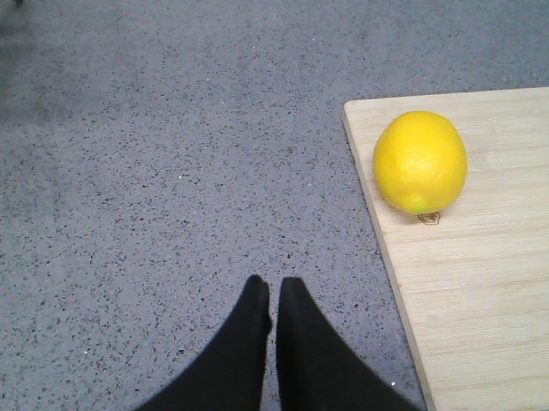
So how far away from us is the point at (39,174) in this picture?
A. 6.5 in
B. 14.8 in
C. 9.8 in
B. 14.8 in
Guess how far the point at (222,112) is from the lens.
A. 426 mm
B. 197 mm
A. 426 mm
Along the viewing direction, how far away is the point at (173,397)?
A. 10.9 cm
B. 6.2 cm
B. 6.2 cm
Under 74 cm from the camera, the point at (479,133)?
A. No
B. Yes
B. Yes
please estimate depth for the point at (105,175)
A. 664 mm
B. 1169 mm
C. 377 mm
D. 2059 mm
C. 377 mm
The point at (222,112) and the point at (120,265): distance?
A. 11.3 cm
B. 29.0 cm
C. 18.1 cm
C. 18.1 cm
